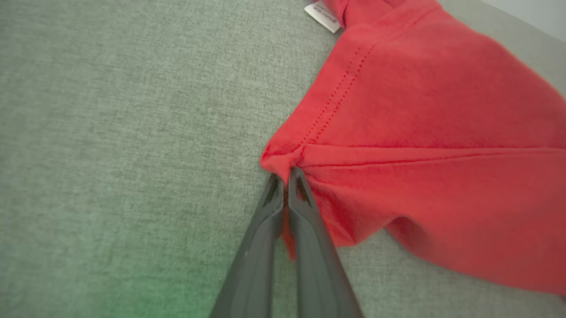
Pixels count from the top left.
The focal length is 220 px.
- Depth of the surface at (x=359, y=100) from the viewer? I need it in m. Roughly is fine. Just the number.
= 0.12
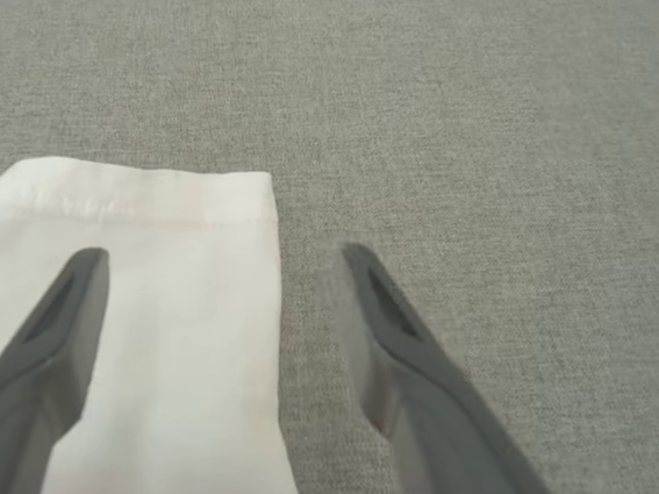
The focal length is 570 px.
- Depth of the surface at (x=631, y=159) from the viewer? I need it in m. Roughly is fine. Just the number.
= 0.22
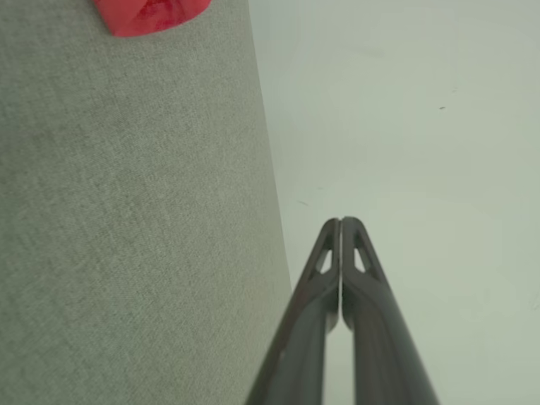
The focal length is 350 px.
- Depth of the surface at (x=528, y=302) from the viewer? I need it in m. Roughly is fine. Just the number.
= 0.55
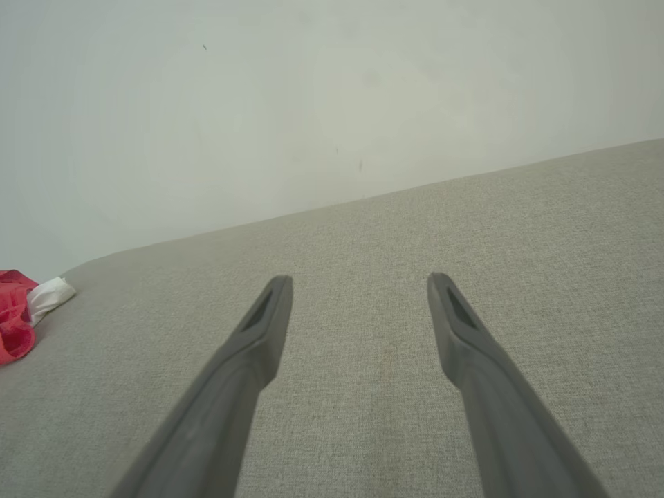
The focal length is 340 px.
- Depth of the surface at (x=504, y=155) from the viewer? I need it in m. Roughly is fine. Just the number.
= 0.55
